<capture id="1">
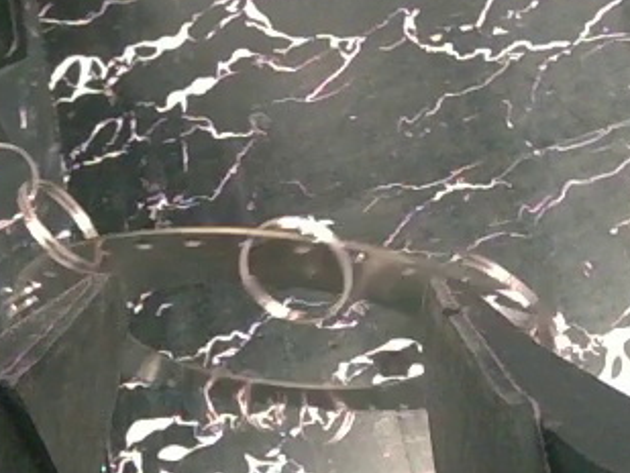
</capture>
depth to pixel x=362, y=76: 43 cm.
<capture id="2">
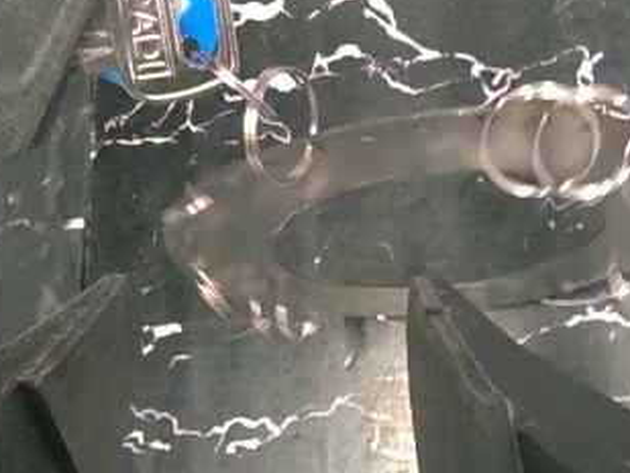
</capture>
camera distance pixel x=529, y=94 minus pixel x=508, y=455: 23 cm.
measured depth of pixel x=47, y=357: 10 cm.
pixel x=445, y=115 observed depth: 32 cm.
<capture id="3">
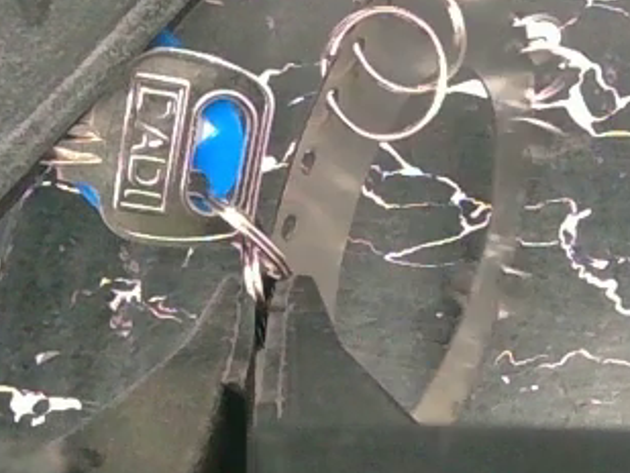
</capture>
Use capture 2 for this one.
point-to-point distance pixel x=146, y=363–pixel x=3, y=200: 11 cm.
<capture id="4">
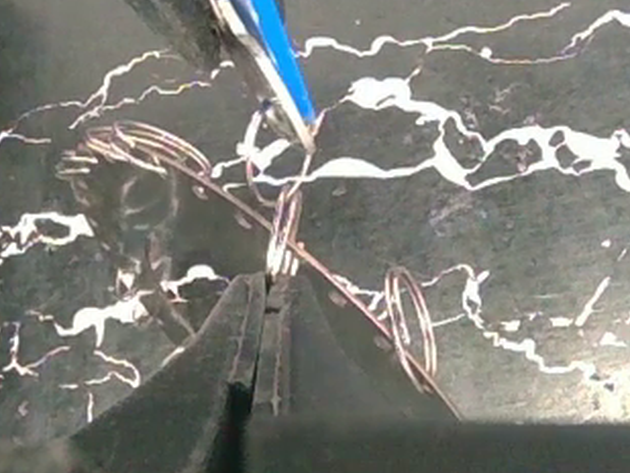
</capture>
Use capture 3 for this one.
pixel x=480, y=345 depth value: 29 cm.
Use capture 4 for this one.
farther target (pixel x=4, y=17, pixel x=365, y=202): Pixel x=4, y=17.
